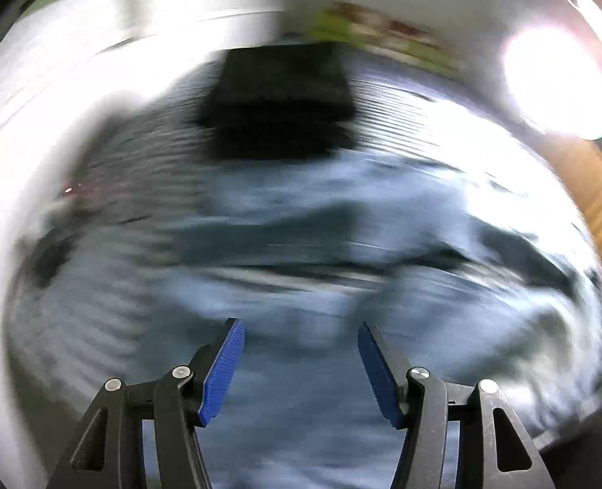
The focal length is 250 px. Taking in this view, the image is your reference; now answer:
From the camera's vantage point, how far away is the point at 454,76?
38.40 inches

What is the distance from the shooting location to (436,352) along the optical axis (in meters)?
0.23

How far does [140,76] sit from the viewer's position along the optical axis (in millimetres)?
433

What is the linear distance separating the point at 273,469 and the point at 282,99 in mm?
438

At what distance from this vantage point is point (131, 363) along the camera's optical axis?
7.86 inches

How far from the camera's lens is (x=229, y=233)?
0.30 meters

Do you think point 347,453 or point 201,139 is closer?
point 347,453

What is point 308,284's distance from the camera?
0.875ft

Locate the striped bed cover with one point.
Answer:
[79,305]

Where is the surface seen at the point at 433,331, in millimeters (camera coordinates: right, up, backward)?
(151, -97, -241)

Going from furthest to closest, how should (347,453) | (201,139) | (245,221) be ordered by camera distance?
(201,139) → (245,221) → (347,453)

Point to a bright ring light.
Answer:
[556,85]

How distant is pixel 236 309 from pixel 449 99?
1055 mm

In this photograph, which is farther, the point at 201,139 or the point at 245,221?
the point at 201,139

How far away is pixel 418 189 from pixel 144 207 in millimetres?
434

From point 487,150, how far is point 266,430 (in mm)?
785

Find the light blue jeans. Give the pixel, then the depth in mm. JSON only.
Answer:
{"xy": [339, 232], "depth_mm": 307}

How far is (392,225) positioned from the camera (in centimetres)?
32.2

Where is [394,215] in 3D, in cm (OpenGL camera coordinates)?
(13.2, 4.1, -33.3)

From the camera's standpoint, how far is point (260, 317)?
0.24 meters
